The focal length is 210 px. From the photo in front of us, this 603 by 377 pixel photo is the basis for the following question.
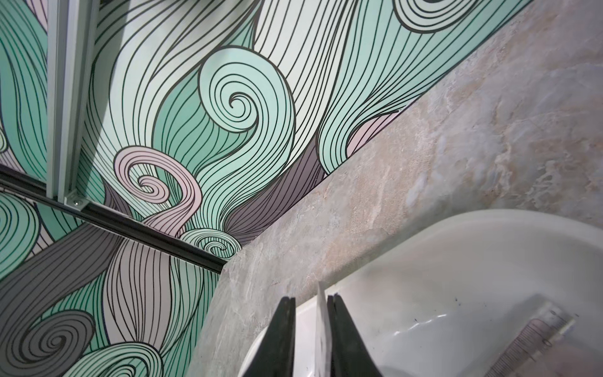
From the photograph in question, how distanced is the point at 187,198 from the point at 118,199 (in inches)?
6.14

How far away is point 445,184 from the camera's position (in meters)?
0.185

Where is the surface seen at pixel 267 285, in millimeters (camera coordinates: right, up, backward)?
(-61, -146, -334)

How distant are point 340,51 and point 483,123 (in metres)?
0.190

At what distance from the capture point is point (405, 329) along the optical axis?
0.149 metres

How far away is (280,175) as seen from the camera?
405 millimetres

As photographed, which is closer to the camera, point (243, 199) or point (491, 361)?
point (491, 361)

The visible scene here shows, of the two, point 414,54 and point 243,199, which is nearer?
point 414,54

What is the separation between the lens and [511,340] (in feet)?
0.356

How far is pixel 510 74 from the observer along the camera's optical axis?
0.188 metres

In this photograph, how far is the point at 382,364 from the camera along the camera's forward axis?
14.9cm

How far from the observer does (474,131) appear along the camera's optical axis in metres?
0.188

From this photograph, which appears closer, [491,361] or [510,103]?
[491,361]

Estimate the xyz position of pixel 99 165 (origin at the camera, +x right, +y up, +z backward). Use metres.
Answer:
(-0.396, 0.037, -0.402)

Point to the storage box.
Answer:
(456,234)

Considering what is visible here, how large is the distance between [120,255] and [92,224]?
0.087 meters

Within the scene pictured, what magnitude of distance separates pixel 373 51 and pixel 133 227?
0.617m

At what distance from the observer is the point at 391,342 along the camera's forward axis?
5.94 inches
